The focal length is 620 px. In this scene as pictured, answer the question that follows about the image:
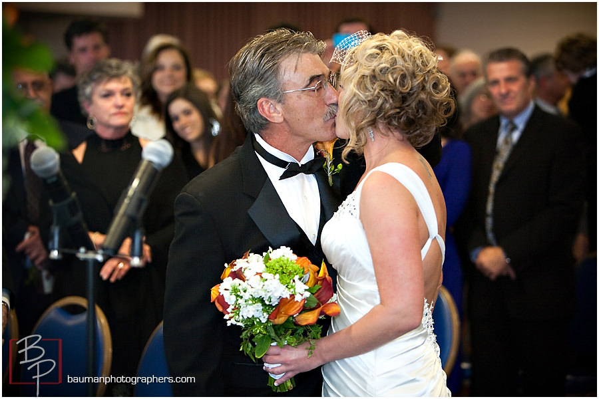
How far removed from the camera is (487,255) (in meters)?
3.64

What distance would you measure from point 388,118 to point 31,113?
4.12 feet

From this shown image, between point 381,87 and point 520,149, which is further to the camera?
point 520,149

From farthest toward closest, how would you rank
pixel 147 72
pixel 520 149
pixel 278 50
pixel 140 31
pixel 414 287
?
pixel 140 31
pixel 147 72
pixel 520 149
pixel 278 50
pixel 414 287

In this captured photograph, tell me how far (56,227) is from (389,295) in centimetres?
230

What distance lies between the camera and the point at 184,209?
186 cm

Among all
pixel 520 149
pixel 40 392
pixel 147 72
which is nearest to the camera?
pixel 40 392

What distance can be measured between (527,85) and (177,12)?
13.9ft

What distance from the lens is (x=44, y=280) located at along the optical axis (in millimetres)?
3490

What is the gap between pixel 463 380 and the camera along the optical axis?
14.4 ft

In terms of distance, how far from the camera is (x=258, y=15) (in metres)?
6.82

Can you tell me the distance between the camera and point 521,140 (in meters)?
3.65

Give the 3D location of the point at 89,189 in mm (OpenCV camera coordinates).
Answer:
(-1115, -51, 3312)

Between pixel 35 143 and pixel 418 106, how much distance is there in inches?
97.3

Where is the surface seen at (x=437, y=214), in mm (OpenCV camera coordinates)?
(387, 42, 1747)

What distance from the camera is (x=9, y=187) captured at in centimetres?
352

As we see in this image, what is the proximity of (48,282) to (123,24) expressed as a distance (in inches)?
156

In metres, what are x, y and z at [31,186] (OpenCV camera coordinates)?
(-1.47, -0.07, 3.41)

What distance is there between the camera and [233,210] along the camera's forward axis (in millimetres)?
1882

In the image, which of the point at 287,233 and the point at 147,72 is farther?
the point at 147,72

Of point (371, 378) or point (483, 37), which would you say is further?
point (483, 37)

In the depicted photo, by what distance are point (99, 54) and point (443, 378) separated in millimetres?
3594

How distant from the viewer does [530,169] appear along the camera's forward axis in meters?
3.61
